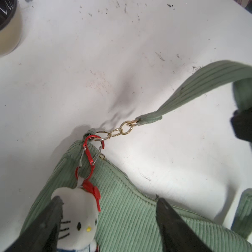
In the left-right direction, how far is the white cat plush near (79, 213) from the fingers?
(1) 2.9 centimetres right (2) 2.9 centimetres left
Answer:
2
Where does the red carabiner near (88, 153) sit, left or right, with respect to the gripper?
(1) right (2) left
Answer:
2
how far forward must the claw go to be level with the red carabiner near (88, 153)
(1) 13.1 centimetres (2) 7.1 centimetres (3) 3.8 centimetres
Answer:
2
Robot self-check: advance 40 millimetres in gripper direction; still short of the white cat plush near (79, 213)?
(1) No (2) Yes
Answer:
1
